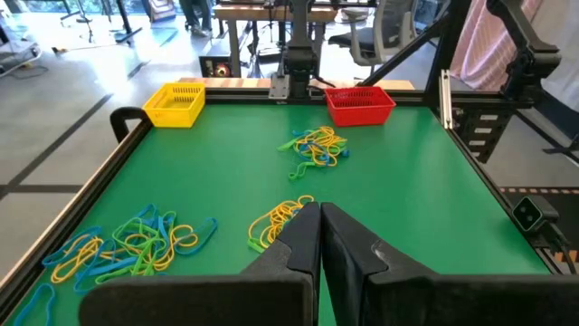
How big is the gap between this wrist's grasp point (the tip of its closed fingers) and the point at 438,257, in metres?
0.40

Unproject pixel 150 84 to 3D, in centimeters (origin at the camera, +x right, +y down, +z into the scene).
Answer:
(-136.7, -78.2, 281.2)

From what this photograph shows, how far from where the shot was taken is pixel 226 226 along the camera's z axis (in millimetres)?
469

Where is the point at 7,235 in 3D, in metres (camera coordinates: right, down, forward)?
(-1.417, 0.349, 1.446)

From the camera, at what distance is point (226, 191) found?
20.98 inches

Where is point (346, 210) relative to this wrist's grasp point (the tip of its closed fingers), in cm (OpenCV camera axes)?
(8.3, 5.7, 38.9)

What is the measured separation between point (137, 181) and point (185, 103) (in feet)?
0.99

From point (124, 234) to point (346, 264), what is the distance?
467 mm

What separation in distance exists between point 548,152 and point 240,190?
2404 millimetres

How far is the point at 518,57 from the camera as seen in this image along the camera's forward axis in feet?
2.41

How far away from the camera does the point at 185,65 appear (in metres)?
3.19

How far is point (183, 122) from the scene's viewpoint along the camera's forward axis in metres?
0.68

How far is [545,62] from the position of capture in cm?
69.9

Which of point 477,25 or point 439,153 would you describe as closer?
point 439,153

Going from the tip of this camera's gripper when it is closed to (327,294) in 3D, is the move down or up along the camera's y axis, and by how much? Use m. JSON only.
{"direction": "down", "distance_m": 0.149}

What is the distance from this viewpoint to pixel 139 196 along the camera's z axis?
522mm

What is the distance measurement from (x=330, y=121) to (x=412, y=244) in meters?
0.37

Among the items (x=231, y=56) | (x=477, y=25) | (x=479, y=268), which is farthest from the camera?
(x=477, y=25)

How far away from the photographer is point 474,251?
1.425 feet

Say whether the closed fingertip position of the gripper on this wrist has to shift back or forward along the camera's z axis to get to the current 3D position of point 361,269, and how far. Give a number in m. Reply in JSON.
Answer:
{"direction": "back", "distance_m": 0.048}

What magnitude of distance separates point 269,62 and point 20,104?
219.5 centimetres

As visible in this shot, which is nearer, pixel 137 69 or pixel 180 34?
pixel 137 69

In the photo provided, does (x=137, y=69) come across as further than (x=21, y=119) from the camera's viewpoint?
Yes

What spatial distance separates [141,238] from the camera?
44.0cm

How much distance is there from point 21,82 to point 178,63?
1.47 m

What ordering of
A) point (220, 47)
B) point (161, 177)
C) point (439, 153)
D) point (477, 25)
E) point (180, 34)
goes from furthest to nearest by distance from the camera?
point (180, 34) > point (477, 25) > point (220, 47) > point (439, 153) > point (161, 177)

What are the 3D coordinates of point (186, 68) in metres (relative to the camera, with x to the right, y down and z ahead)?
(-1.128, -1.042, 3.124)
